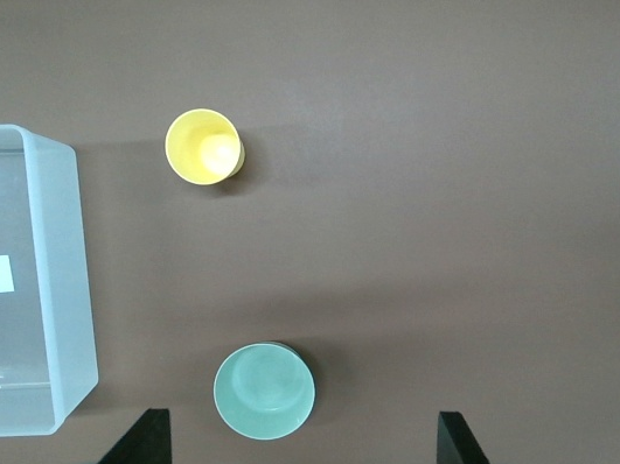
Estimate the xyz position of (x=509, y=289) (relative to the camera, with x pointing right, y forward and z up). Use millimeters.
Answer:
(251, 551, -72)

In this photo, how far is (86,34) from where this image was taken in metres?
0.545

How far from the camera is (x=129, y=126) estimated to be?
1.815ft

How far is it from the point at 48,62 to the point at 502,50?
533 millimetres

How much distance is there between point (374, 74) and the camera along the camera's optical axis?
0.535 metres

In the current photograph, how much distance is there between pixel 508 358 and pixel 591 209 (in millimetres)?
213

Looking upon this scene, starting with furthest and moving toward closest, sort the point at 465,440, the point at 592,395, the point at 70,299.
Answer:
the point at 592,395 > the point at 70,299 > the point at 465,440

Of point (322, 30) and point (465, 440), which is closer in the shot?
point (465, 440)

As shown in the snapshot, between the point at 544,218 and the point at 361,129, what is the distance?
0.251 m

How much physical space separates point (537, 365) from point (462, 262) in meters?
0.169

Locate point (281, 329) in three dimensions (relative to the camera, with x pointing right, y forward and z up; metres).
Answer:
(-0.034, 0.568, -0.123)

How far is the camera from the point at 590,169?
1.751 feet

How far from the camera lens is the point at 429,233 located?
54.9 cm

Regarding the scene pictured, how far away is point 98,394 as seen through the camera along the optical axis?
0.585 metres

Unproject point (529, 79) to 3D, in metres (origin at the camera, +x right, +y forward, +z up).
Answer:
(0.261, 0.528, 0.181)

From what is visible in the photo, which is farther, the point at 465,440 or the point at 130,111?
the point at 130,111

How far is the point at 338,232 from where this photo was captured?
554mm

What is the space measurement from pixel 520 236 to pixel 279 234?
297mm

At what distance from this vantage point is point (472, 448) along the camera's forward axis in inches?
4.67

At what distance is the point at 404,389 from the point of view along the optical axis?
1.863ft

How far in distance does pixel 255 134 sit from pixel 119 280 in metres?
0.246

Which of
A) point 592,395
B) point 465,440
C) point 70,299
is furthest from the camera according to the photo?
point 592,395
